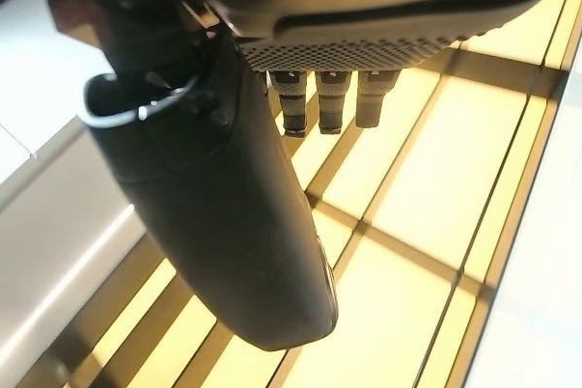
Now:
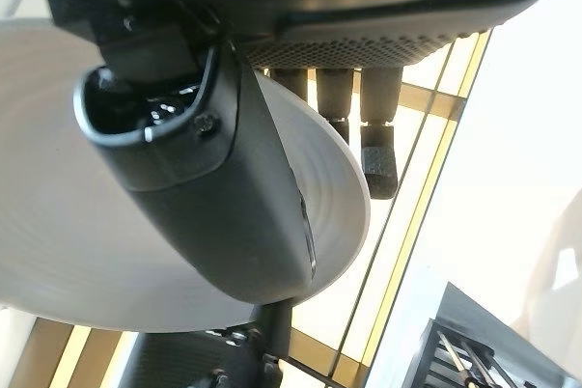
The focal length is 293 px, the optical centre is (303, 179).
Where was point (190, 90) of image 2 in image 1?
moved
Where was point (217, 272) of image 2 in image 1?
on the gripper
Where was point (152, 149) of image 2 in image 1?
on the gripper
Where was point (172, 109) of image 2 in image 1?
moved
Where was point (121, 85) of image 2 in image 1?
on the gripper
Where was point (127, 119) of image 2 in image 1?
on the gripper
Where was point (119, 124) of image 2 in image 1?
on the gripper
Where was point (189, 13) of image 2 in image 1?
on the gripper
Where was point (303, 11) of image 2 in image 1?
on the gripper
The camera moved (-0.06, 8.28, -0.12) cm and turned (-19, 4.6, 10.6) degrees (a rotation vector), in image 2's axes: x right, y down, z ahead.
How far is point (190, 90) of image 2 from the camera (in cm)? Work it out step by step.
In image 1: it moved, so can't triangulate
Estimated depth ≈ 5.1 cm
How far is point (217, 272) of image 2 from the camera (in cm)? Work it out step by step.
In image 1: it moves with the camera, so can't triangulate
Estimated depth ≈ 7.7 cm
